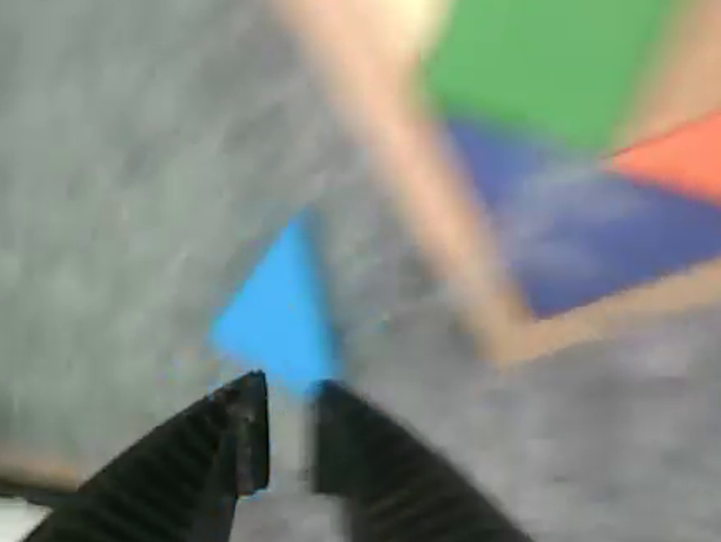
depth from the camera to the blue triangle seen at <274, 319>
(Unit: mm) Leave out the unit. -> 153
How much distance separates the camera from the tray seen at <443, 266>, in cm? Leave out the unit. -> 14.5
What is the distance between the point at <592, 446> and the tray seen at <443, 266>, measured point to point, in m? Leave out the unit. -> 0.067
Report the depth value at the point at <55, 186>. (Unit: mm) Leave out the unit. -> 146
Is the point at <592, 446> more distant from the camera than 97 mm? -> yes
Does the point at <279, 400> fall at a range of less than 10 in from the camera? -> yes
